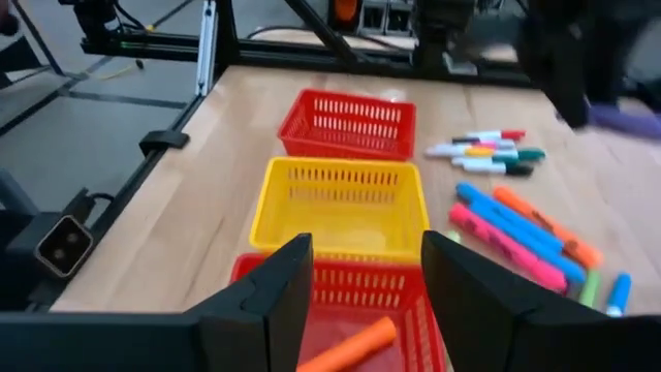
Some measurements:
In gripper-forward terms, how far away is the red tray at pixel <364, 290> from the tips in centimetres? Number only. 13.5
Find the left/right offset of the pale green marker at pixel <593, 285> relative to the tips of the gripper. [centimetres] right by 22.6
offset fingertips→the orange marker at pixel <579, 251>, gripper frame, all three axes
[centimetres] right by 23.4; down by 11.9; forward by 19.0
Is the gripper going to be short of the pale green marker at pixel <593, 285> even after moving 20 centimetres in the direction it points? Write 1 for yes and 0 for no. 0
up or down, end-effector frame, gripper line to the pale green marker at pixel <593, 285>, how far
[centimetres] down by 13.4
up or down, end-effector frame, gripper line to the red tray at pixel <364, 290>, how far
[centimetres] down by 12.3
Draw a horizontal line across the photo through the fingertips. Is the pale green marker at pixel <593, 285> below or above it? below
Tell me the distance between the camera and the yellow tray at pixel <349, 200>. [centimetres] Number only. 37.3
